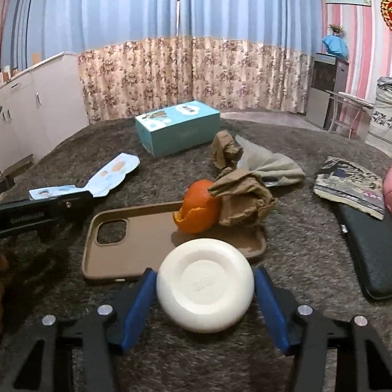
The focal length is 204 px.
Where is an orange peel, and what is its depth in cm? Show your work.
Location: (198, 210)
Edge pixels: (183, 199), (218, 218)
Size in the image = sqrt((218 - 183)^2 + (218 - 199)^2) = 40 px
Physical size ≈ 3.1 cm
Depth = focal length * physical size / size in the image = 204 * 3.1 / 40 = 15.8 cm
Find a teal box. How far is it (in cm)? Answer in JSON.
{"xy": [176, 130], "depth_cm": 25.0}
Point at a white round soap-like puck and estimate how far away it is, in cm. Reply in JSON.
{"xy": [204, 291], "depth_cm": 10.6}
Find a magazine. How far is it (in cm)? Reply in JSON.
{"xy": [348, 188], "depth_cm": 18.3}
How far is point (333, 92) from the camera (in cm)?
171.3
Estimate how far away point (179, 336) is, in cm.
10.8
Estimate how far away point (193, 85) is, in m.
1.89
